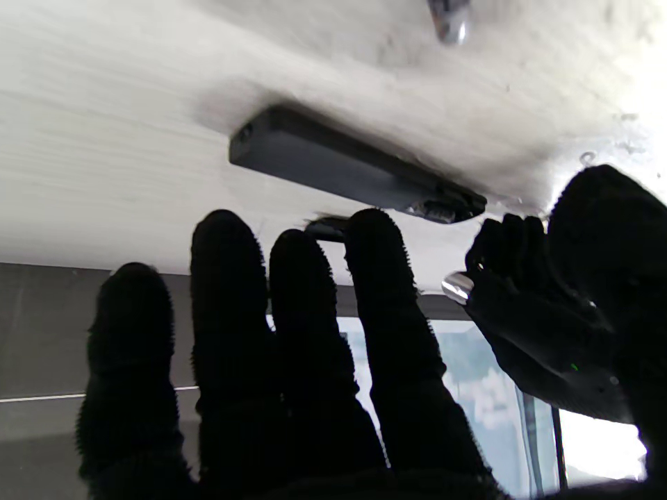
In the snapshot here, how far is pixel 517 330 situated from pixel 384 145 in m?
0.105

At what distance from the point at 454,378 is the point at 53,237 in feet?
2.476

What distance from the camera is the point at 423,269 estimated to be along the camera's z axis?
1.584 ft

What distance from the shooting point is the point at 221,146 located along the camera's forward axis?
6.59 inches

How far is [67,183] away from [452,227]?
0.256 meters

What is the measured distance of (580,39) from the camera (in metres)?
0.107

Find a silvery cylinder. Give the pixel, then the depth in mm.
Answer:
[447, 20], 94 mm

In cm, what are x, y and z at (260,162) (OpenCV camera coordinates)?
(-2.9, -3.5, 15.5)

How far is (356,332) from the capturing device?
27.57 inches

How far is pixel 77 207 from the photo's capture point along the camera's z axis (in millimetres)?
240

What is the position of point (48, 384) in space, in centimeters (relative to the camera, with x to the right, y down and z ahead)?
(-33.2, 15.7, 45.2)

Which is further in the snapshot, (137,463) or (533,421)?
(533,421)

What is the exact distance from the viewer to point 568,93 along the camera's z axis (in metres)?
0.132

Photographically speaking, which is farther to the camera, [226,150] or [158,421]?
[226,150]

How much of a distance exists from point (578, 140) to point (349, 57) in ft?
0.380

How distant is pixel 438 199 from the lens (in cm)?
20.3

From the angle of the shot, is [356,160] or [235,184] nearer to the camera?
[356,160]

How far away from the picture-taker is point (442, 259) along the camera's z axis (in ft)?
1.392
